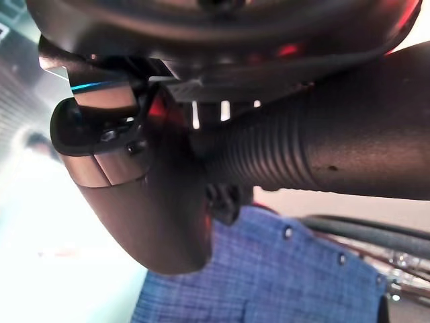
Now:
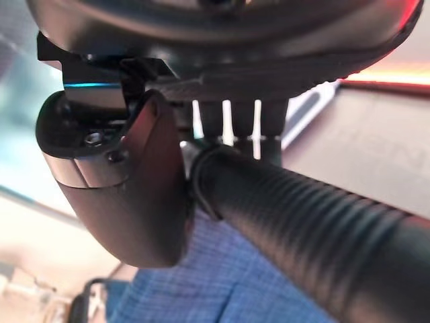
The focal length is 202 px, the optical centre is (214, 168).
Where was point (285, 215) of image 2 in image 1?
[240, 141]
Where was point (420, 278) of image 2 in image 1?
[327, 118]
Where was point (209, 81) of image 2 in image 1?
on the gripper
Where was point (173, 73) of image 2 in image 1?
on the gripper
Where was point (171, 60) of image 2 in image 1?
on the gripper
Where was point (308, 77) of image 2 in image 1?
on the gripper
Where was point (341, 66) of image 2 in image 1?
on the gripper
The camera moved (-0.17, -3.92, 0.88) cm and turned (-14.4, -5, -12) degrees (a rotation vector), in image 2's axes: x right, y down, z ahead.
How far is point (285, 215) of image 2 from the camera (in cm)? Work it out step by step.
Same point in image 1: (240, 141)
Lens distortion: small
Corrected for the turn = (240, 141) rotated by (14.4, 5, 12) degrees = (272, 94)
Shift in y = 94 − 215 = -121 px
Pixels from centre = 94 − 168 = -74 px
Depth = (focal length × move down − pixels from centre × move ahead) / shift = (202 × (-3.92) − (-74) × 0.88) / (-121) = (-791.84 − (-65.12)) / (-121) = -726.72 / (-121) = 6.0 cm
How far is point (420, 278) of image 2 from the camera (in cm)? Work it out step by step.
Same point in image 1: (327, 118)
Lens distortion: too large to triangulate
Estimated depth ≈ 3.7 cm
